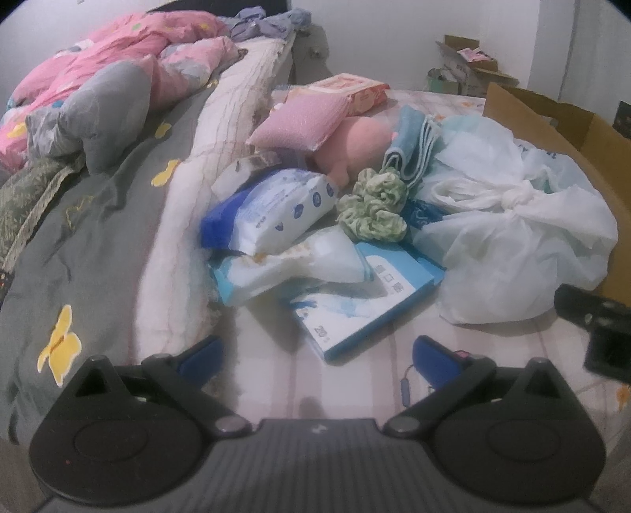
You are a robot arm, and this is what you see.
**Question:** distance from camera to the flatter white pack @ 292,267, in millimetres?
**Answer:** About 214 millimetres.

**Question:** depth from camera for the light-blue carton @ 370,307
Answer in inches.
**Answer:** About 8.8 inches.

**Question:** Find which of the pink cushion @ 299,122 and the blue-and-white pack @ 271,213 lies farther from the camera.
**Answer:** The pink cushion.

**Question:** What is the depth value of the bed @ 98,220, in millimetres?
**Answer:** About 266 millimetres.

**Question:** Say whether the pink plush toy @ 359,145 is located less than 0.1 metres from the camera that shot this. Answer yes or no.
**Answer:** No.

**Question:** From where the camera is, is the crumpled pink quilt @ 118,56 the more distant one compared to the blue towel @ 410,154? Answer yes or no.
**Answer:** Yes.

